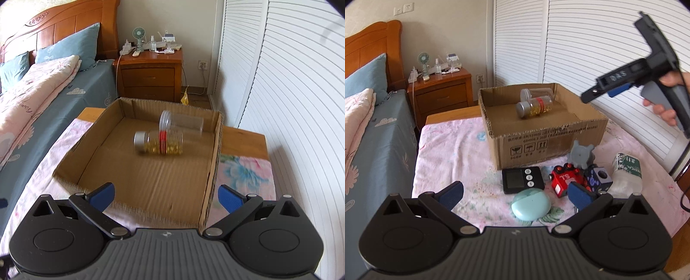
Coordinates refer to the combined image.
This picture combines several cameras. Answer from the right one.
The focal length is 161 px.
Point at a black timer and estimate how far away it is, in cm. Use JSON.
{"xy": [522, 180], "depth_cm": 26.8}
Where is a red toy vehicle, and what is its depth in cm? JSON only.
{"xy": [565, 178], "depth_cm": 24.6}
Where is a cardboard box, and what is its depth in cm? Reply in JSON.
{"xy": [539, 138], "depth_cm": 27.2}
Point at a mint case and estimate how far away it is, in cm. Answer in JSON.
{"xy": [530, 206], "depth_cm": 21.7}
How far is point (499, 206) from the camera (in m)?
0.238
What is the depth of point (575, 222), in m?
0.064
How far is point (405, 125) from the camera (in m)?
0.719
